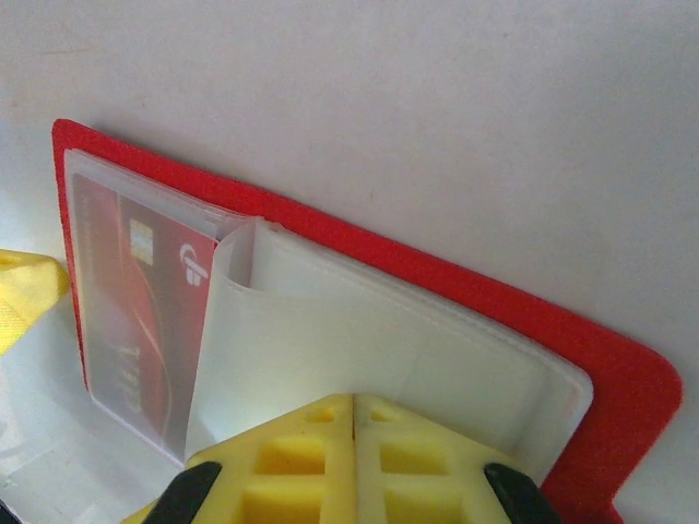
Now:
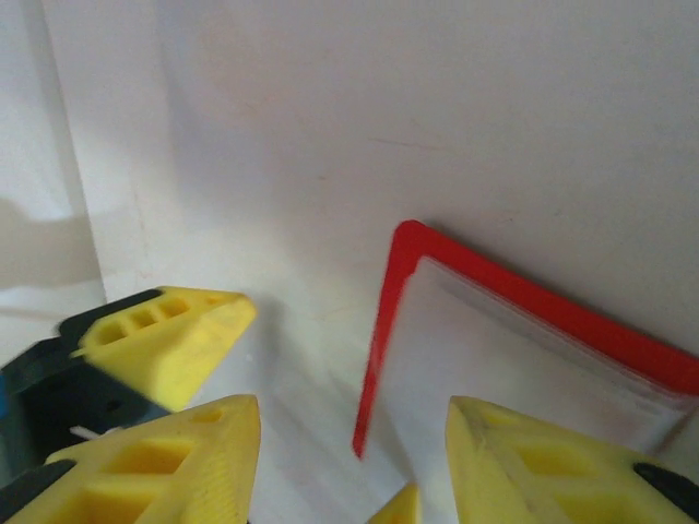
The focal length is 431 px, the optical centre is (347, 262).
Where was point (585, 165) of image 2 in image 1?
[172, 38]
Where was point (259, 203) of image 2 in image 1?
out of view
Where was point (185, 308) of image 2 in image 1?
out of view
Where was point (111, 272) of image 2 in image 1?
out of view
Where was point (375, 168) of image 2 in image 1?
[47, 81]
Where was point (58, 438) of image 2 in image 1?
out of view
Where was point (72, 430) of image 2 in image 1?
out of view
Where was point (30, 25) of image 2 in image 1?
out of view
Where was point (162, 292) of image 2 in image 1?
out of view
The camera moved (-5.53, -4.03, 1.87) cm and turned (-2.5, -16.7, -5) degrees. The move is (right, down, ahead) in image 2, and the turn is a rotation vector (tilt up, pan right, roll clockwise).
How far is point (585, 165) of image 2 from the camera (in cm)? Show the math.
Match in image 1: (172, 38)
Lens distortion: small
Corrected for the turn = (172, 38) rotated by (2.5, 16.7, 5) degrees = (323, 20)
Parallax in x = 323 - 585 = -262 px
Pixels from centre = 323 - 347 = -24 px
Depth = (focal length * move right - pixels from centre * move ahead) / parallax = (431 * (-5.53) - (-24) * 1.87) / (-262) = (-2383.43 - (-44.88)) / (-262) = -2338.55 / (-262) = 8.9 cm
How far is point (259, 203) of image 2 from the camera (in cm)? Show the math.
Match in image 1: out of view, so can't triangulate
Depth by eye: about 19.0 cm
